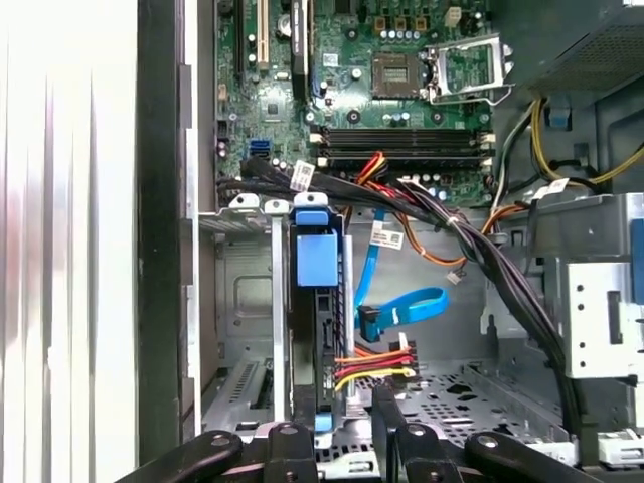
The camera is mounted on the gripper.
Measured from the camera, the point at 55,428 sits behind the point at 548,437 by 119 mm.
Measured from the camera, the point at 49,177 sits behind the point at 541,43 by 59 mm.
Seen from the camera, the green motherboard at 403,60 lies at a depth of 354 mm.
